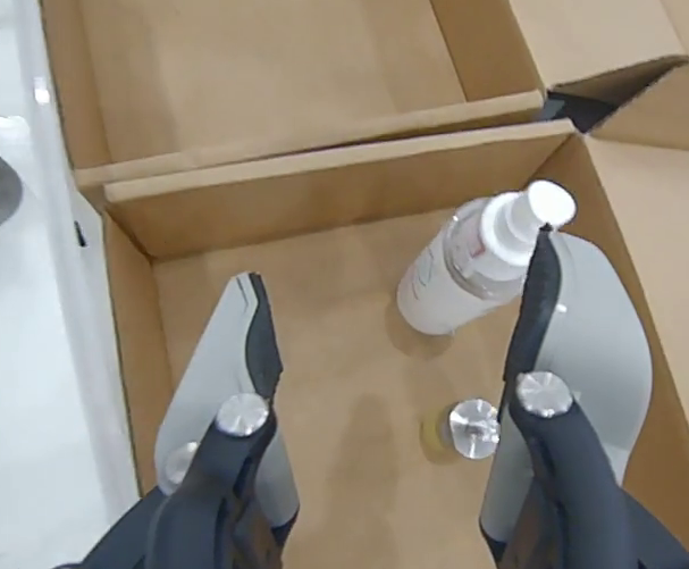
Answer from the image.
Operator: Let me know the depth of pixel [585, 82]. I need it in meters. Number only.
Robot: 0.246
Operator: Let me know the depth of pixel [387, 185]. I need it in meters. Number only.
Robot: 0.262
Operator: Let me know the depth of the white bottle at [468, 267]. I need it in meters. Number only.
Robot: 0.194
Operator: Let me know the depth of pixel [599, 401]. I need it in meters. Number only.
Robot: 0.093
Operator: Let me know the depth of pixel [352, 283]. I need it in meters. Number only.
Robot: 0.288
Operator: Let me know the depth of pixel [283, 259]. I need it in meters. Number only.
Robot: 0.288
Operator: What's the range from the camera to pixel [111, 420], in meters? Number only.
Robot: 0.173
